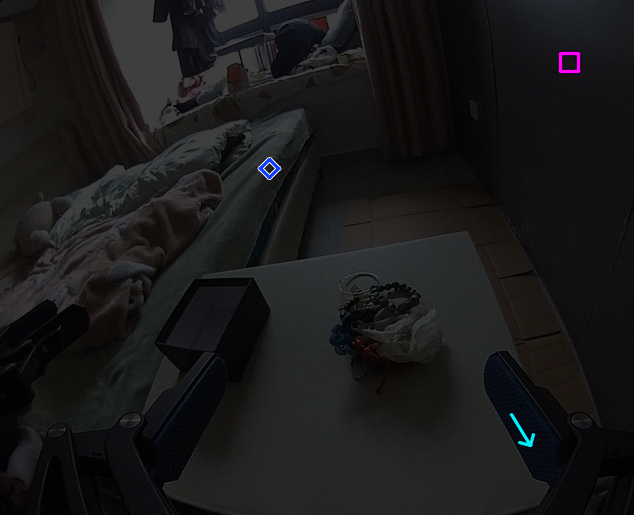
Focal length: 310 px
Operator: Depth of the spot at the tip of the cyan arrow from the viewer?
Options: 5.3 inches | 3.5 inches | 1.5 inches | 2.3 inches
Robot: 2.3 inches
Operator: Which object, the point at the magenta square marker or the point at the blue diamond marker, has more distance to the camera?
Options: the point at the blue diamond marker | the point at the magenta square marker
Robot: the point at the blue diamond marker
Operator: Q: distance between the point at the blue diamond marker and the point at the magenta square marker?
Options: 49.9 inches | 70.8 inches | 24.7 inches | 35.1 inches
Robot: 35.1 inches
